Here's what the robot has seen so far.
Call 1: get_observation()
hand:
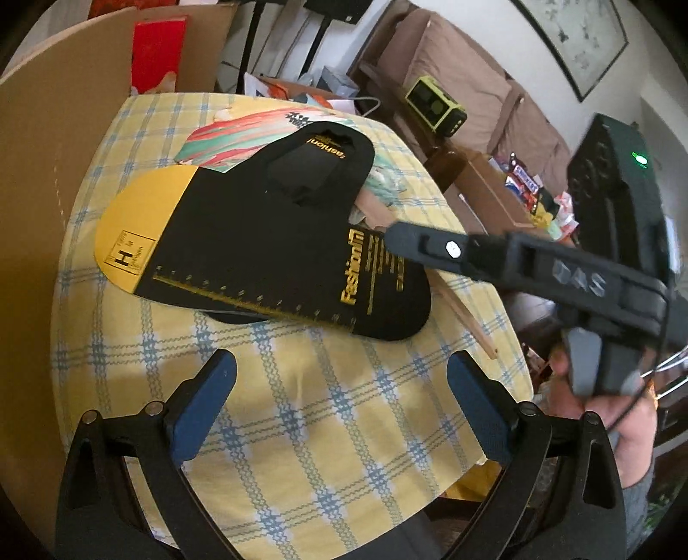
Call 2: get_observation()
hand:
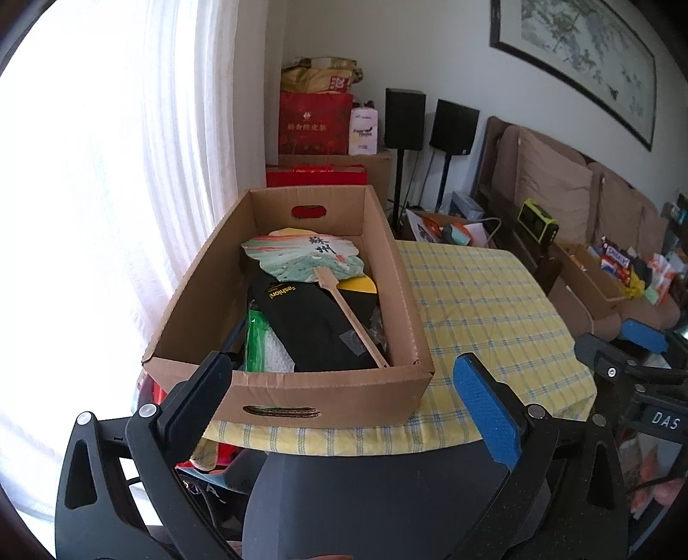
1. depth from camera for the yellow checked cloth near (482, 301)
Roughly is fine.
41 cm
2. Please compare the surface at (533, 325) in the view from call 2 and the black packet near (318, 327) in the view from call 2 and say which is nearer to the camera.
The black packet near (318, 327) in the view from call 2
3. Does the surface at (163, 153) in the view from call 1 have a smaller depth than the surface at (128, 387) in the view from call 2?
Yes
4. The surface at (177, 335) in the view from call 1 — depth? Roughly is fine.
11 cm
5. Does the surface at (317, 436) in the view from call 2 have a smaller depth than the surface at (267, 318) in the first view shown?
No
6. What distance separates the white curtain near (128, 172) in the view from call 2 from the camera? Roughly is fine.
29 cm
